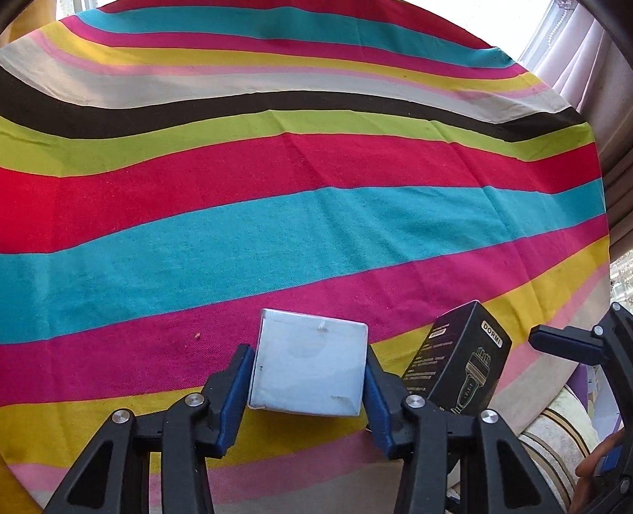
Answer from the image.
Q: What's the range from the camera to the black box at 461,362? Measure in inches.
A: Approximately 4.0 in.
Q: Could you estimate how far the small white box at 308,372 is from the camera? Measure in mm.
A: I'd say 94 mm.
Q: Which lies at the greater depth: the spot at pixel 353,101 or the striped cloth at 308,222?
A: My answer is the spot at pixel 353,101.
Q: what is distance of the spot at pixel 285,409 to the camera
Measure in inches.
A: Looks like 3.4 in.
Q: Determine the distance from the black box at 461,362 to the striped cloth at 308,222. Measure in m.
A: The distance is about 0.120 m.
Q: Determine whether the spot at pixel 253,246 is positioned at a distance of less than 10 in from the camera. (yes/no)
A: Yes
